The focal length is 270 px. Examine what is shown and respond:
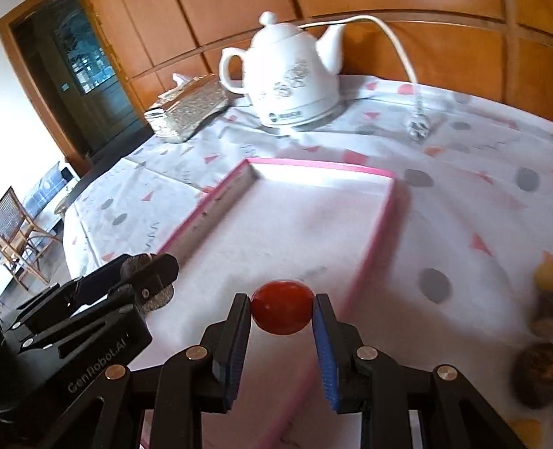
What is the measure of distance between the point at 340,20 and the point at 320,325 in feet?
1.607

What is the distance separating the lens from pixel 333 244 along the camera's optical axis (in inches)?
9.12

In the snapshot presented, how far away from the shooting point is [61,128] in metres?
1.681

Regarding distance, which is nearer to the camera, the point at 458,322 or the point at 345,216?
the point at 458,322

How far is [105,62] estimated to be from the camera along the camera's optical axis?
297.8 centimetres

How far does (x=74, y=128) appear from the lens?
2.817m

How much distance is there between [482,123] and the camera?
0.288 m

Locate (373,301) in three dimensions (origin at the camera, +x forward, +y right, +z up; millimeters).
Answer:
(184, 71, -56)

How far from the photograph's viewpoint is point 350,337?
8.5cm

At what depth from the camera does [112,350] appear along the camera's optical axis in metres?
0.083

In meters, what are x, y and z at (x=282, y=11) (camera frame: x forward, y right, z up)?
(0.420, 0.010, 0.425)

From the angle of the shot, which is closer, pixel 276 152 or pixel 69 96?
pixel 276 152

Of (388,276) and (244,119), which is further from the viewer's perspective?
(244,119)

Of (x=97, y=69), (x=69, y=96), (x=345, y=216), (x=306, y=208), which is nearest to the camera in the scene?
(x=345, y=216)

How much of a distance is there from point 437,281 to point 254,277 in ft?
0.497

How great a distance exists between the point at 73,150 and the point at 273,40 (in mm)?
2322

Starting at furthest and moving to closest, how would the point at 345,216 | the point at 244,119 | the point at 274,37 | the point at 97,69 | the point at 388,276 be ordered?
the point at 97,69
the point at 244,119
the point at 274,37
the point at 345,216
the point at 388,276

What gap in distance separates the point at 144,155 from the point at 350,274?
580 mm

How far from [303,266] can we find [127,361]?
163 millimetres

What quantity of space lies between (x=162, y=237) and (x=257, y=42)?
1.035 ft

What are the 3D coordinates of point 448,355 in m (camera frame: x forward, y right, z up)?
(0.139, 0.113, -0.086)

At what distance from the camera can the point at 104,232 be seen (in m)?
0.390

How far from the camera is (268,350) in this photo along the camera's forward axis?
181 mm
